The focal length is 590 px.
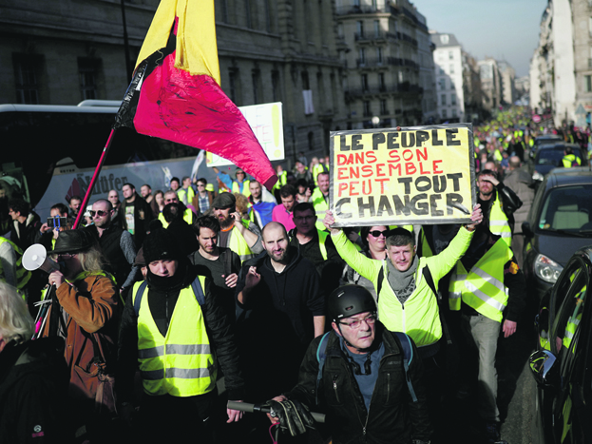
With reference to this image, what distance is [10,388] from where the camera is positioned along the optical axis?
2.48 m

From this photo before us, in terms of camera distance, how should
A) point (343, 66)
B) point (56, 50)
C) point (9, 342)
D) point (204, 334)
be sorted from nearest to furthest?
point (9, 342) < point (204, 334) < point (56, 50) < point (343, 66)

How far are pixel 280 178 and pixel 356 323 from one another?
12.8 meters

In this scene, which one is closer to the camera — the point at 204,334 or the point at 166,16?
the point at 204,334

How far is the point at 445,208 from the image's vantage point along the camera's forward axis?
164 inches

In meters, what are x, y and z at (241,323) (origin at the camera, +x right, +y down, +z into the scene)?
(-0.43, 0.81, 4.71)

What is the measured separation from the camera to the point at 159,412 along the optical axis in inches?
143

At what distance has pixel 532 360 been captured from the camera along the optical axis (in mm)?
3420

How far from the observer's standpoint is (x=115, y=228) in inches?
269

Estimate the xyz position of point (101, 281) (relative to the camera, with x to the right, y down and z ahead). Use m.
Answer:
(-1.26, 0.39, 3.81)

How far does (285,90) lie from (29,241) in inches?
1156

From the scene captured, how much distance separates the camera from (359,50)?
7302 cm

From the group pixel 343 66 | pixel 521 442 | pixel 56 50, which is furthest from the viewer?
pixel 343 66

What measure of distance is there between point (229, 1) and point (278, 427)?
30212 millimetres

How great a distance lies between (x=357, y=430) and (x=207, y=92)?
330 cm

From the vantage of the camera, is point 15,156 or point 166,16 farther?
point 15,156

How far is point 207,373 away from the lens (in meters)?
3.64

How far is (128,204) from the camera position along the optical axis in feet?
31.5

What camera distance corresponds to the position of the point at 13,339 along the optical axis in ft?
8.84

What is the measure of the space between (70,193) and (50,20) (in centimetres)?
950

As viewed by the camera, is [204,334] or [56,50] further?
[56,50]

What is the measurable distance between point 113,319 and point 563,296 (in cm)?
298

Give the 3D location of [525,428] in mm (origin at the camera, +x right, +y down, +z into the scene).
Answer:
(1817, 1637, 4742)
